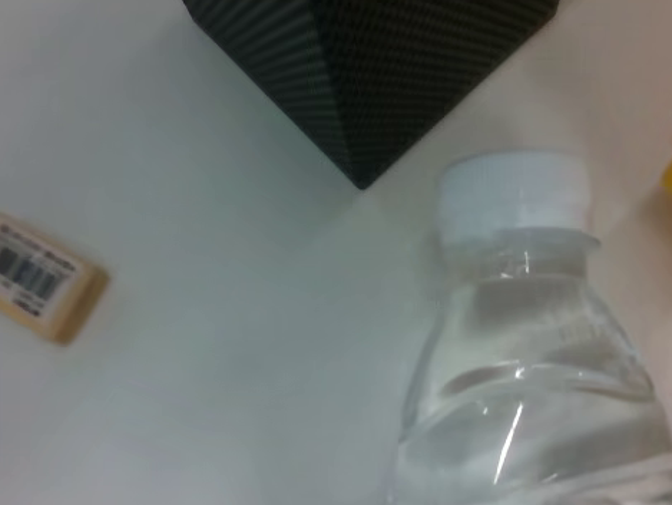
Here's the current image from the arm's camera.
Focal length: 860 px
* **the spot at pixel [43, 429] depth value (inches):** 9
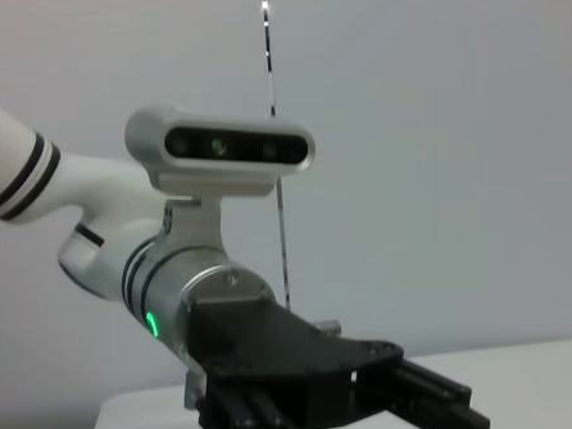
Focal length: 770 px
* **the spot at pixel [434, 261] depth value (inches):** 33
